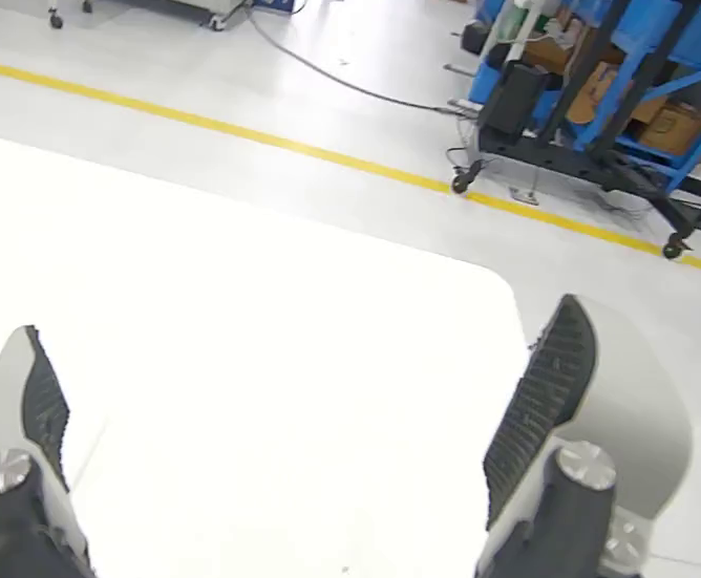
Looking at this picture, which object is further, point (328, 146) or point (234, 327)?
point (328, 146)

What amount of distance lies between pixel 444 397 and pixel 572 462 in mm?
322

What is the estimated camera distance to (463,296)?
0.489 metres

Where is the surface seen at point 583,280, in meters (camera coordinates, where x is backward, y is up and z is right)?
(-1.950, 0.026, 0.840)

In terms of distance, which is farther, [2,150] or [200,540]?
[2,150]

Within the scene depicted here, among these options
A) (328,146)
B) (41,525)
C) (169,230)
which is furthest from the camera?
(328,146)

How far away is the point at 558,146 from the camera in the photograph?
2.429 m

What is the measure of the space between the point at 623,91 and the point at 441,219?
112.5 cm

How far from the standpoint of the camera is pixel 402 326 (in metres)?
0.434

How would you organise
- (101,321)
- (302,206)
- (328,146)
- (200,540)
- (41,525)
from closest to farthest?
(41,525)
(200,540)
(101,321)
(302,206)
(328,146)

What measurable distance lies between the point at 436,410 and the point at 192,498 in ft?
0.618

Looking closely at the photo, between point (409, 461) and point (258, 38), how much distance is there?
307.8cm

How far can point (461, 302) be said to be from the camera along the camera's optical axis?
0.481 m

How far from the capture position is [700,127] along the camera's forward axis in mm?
2488

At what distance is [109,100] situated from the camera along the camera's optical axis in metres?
1.928

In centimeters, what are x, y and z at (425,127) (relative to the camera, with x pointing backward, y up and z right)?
(-260.8, 80.0, 38.6)

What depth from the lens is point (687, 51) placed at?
2.159m

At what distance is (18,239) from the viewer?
36.3 cm

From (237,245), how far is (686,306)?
206.2 cm

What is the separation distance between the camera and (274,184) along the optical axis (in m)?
1.843

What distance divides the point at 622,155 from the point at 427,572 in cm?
266.8

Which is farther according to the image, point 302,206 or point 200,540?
point 302,206

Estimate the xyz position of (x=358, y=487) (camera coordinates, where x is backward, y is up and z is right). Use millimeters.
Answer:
(-316, -125, 8)
